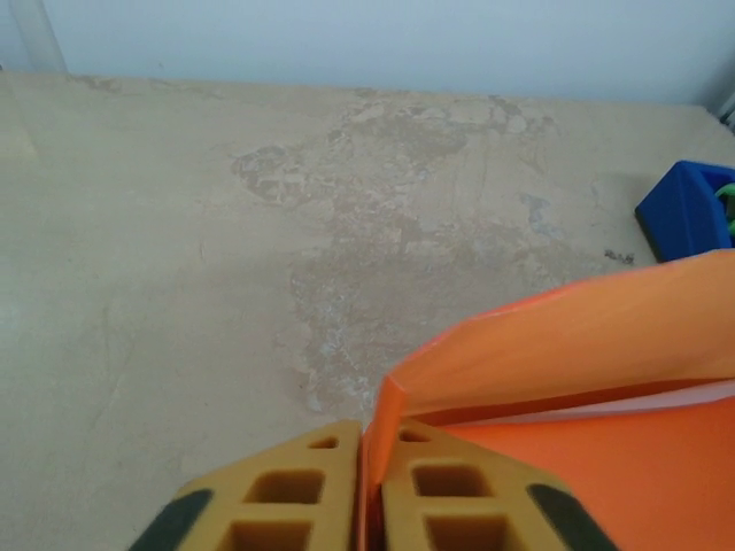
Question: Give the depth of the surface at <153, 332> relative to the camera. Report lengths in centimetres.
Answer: About 28.7 centimetres.

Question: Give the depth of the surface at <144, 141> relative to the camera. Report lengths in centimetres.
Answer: About 40.1 centimetres.

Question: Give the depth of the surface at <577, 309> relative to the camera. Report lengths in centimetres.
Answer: About 10.8 centimetres.

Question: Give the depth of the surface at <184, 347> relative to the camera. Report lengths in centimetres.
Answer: About 28.5 centimetres.

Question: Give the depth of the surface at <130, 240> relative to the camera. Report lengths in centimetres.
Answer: About 33.0 centimetres.

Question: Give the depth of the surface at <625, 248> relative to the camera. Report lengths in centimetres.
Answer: About 41.8 centimetres.

